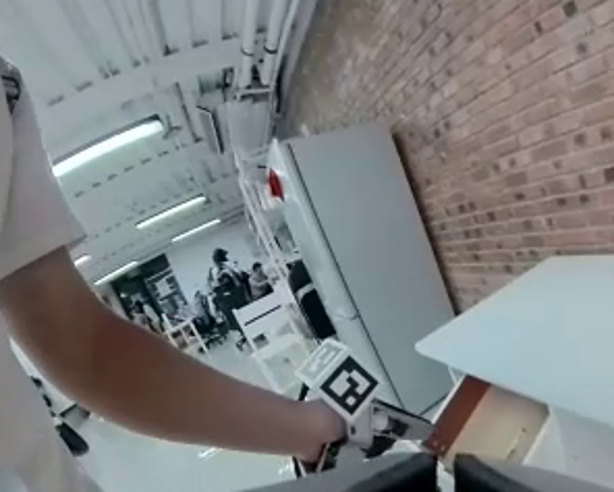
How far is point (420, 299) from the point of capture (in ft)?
4.928

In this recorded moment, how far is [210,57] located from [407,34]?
1.955 meters

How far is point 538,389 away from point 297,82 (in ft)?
9.876

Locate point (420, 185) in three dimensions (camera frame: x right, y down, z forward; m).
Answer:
(0.554, -0.323, 1.548)

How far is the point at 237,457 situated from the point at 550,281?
2.268m

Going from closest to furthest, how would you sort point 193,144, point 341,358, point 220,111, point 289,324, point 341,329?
1. point 341,358
2. point 341,329
3. point 289,324
4. point 220,111
5. point 193,144

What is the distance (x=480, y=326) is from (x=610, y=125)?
0.649 m

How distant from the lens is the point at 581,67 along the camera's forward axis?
57.5cm

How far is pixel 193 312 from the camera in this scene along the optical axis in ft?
18.968

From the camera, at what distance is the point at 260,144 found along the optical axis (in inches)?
171.78

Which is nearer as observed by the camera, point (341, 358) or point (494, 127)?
point (341, 358)

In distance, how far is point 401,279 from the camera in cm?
149.1

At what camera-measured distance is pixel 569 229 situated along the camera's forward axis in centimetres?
75.6

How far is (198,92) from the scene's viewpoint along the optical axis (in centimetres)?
333.8

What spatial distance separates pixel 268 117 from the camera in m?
3.629

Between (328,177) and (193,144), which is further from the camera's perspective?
(193,144)

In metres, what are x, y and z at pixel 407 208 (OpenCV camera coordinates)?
(0.482, -0.196, 1.523)

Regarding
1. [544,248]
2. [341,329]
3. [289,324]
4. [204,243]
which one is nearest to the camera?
[544,248]

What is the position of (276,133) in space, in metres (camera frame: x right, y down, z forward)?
(-0.431, -1.431, 4.265)

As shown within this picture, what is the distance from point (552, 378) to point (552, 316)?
0.220 m

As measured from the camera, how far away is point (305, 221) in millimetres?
1467

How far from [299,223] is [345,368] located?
126.7cm
